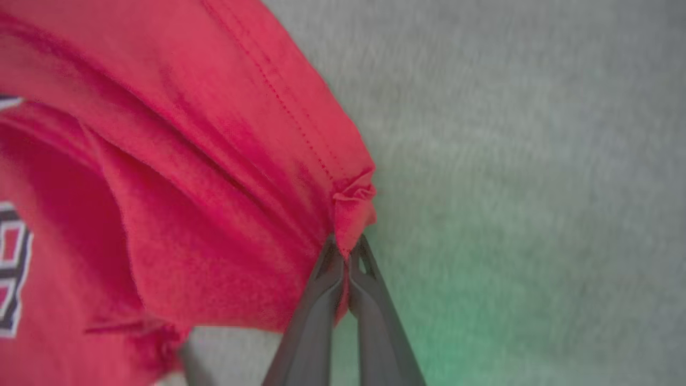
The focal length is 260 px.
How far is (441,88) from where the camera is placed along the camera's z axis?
93 mm

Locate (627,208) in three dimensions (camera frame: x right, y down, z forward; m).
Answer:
(0.103, 0.006, 0.093)

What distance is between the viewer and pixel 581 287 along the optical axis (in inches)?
3.62

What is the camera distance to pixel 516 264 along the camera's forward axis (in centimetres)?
9.2

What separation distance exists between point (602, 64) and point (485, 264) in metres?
0.087

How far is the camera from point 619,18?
0.096 m

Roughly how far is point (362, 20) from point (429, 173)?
2.34 inches

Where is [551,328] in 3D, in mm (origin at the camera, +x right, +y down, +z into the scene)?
(74, 48, 92)

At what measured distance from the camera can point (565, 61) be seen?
0.094 m

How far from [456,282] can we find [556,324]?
39 mm

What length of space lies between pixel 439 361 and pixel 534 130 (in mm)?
88

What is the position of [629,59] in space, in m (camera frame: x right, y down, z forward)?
(0.109, -0.051, 0.095)

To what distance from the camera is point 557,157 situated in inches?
3.64

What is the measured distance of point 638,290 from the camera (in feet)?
0.303

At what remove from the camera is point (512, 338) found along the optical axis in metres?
0.092

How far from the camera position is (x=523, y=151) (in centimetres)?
9.2

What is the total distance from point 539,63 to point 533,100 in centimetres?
1.4

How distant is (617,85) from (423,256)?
0.097 meters
